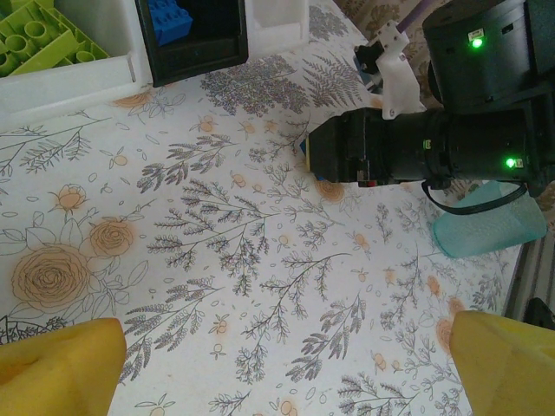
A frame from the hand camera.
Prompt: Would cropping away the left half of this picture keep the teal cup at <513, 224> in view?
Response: yes

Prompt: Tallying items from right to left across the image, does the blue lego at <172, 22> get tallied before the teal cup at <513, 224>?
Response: no

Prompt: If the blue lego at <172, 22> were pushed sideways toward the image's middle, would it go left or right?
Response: right

